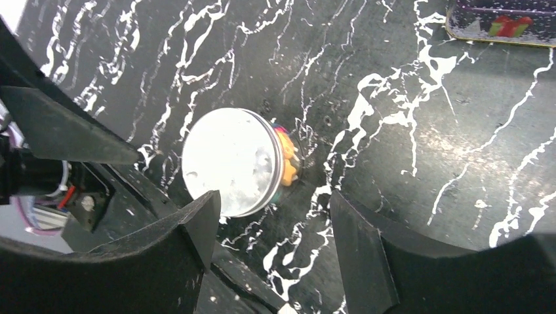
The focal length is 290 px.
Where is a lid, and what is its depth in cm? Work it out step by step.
Position in the image: (230, 161)
Edges: (230, 108), (230, 216)
Span in the image = 216 − 108 = 108 px
True span ≈ 8.1 cm
Depth = focal length × true span ÷ span in the image = 290 × 8.1 ÷ 108 = 21.8 cm
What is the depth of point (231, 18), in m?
0.30
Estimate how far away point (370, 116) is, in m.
0.24
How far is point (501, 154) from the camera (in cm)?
20.1
